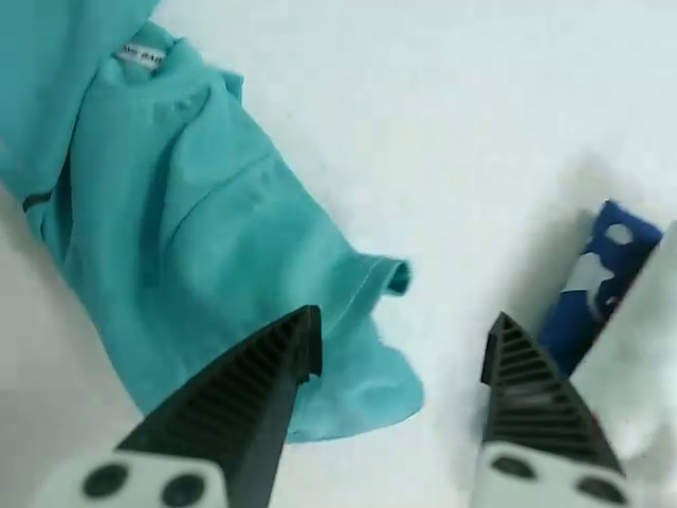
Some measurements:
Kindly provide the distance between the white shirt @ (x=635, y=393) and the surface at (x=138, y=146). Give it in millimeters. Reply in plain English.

Straight-line distance, the white shirt @ (x=635, y=393) to the surface at (x=138, y=146): 215 mm.

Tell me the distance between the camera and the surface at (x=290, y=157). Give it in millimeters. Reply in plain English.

Seen from the camera, the surface at (x=290, y=157) lies at a depth of 233 mm.

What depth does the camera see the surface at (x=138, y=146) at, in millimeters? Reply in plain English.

The depth of the surface at (x=138, y=146) is 199 mm.

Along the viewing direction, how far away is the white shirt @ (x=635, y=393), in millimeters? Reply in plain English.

From the viewpoint of this photo, the white shirt @ (x=635, y=393) is 173 mm away.

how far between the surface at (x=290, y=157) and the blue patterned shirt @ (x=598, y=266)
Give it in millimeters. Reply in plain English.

The surface at (x=290, y=157) and the blue patterned shirt @ (x=598, y=266) are 156 mm apart.

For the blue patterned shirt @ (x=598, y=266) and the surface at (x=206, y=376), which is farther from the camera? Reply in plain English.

Between the blue patterned shirt @ (x=598, y=266) and the surface at (x=206, y=376), the one lying at greater depth is the blue patterned shirt @ (x=598, y=266).

